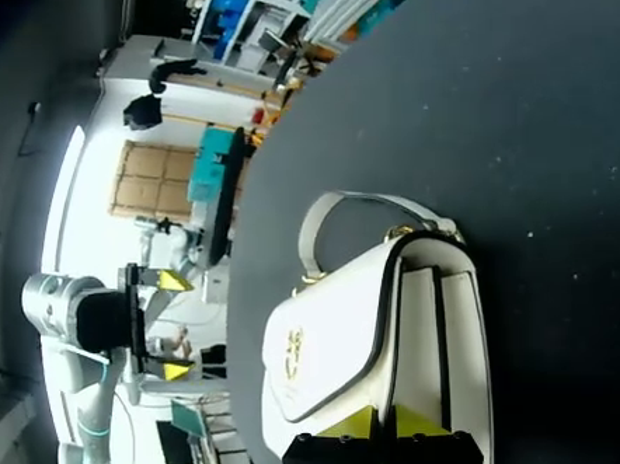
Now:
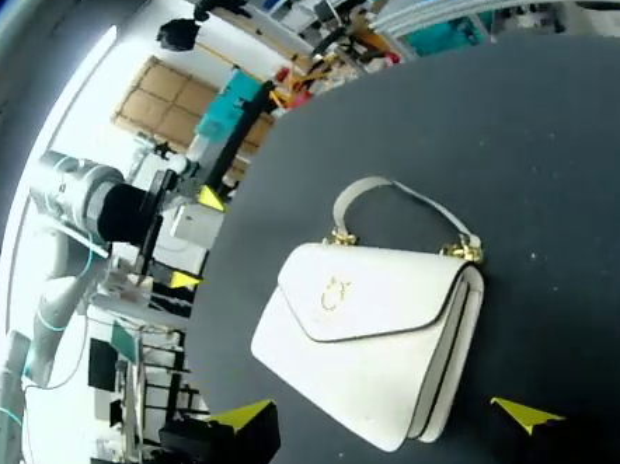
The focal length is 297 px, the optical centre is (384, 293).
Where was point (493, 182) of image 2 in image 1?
[453, 145]
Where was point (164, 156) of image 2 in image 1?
[169, 231]
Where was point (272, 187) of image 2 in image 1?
[256, 234]
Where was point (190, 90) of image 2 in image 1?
[174, 160]
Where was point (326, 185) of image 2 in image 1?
[294, 218]
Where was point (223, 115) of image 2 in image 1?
[208, 175]
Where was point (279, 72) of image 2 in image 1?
[255, 114]
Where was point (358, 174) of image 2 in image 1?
[313, 199]
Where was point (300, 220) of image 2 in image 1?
[282, 263]
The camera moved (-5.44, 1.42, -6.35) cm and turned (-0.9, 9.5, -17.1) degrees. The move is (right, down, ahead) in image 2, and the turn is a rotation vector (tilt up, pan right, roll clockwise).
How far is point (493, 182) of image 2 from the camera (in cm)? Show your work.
Match in image 1: (453, 145)
Lens distortion: too large to triangulate
Depth by eye ≈ 23.8 cm
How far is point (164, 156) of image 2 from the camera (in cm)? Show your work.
Match in image 1: (169, 231)
Lens distortion: too large to triangulate
Depth by eye ≈ 142.8 cm
